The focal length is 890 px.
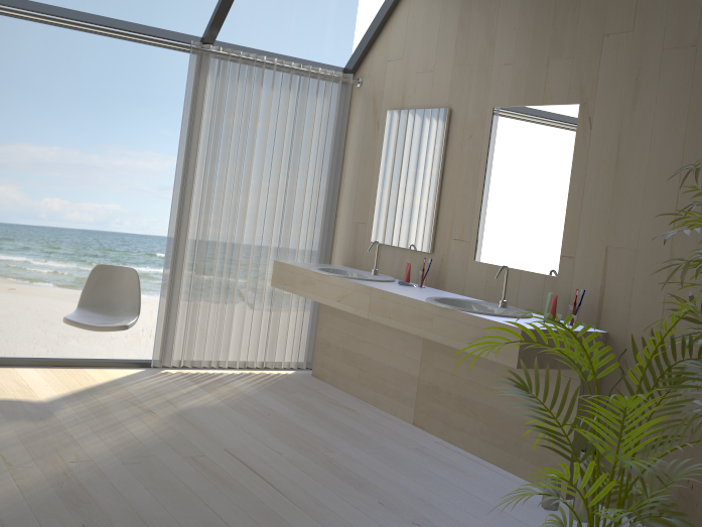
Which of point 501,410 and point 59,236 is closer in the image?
point 501,410

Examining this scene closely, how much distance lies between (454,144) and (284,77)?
1.38m

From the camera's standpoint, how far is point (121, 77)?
1525 cm

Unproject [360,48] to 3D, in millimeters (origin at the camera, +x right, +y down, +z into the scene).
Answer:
(63, -1491, 6118)

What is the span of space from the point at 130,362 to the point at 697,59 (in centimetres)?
376

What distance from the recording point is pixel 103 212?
15400mm

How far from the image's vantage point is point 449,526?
361cm

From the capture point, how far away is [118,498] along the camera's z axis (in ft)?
11.3

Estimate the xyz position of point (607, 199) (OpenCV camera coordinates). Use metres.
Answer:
(1.21, -0.31, 4.21)

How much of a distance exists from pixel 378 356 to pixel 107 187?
10958 mm

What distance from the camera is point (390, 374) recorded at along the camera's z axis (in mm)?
5396

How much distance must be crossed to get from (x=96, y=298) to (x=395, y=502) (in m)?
2.35

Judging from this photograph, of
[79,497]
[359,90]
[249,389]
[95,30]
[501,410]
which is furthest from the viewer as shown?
[359,90]

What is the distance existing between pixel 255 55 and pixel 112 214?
10.4 m

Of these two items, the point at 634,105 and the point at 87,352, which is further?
the point at 87,352

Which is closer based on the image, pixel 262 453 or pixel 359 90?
pixel 262 453

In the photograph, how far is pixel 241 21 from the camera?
15.7 m

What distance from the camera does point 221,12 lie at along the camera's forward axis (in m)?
5.51

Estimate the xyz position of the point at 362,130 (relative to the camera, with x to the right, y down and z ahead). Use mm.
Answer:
(76, -919, 6111)

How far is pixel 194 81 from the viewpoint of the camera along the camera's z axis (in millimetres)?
5547

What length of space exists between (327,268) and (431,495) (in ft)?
6.70

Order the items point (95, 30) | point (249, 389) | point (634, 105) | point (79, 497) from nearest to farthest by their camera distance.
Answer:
point (79, 497) → point (634, 105) → point (95, 30) → point (249, 389)

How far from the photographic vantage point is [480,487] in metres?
4.18
